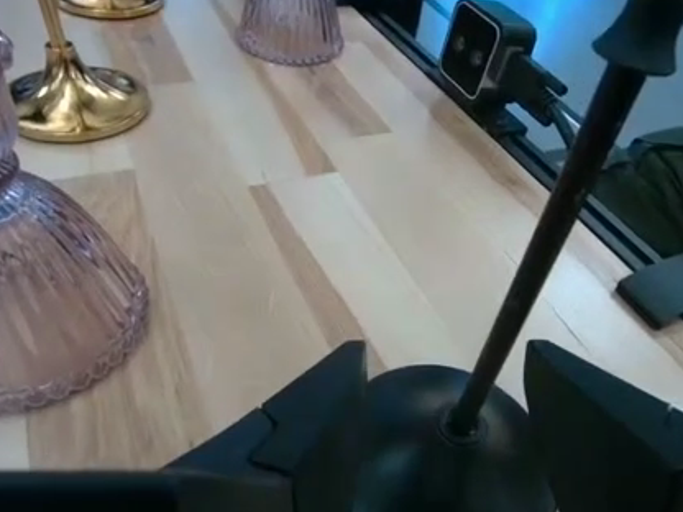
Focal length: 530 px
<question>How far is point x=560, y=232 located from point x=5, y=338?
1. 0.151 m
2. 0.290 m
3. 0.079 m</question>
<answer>1.</answer>
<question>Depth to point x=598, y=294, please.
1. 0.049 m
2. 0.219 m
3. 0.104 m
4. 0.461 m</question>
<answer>2.</answer>
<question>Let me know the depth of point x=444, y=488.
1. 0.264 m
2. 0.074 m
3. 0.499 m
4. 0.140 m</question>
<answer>4.</answer>
